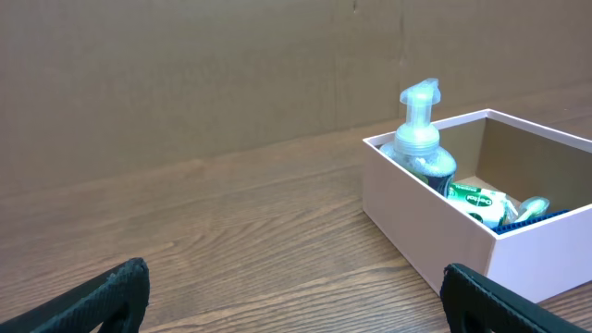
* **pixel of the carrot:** no carrot in this image
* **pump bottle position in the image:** column 419, row 139
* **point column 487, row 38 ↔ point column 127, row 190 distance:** 79 cm
